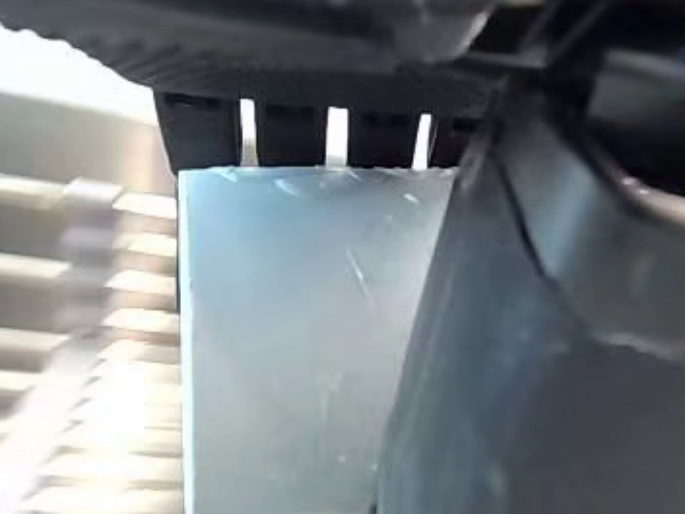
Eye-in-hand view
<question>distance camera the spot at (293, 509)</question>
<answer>95 mm.</answer>
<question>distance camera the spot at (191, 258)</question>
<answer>91 mm.</answer>
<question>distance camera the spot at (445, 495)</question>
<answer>65 mm.</answer>
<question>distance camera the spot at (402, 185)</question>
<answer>92 mm.</answer>
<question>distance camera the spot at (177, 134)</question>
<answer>100 mm.</answer>
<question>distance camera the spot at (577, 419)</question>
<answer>53 mm.</answer>
